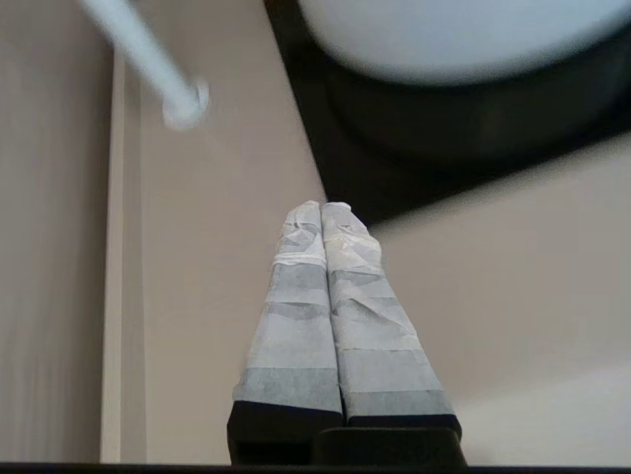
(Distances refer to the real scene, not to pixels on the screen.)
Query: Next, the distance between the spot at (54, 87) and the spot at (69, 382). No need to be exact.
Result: Approx. 11 inches
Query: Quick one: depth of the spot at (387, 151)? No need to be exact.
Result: Approx. 14 inches
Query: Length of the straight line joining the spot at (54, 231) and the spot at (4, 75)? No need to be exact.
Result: Approx. 6 inches
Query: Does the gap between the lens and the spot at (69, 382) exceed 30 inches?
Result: No
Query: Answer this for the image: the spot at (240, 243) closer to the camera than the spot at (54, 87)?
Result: Yes
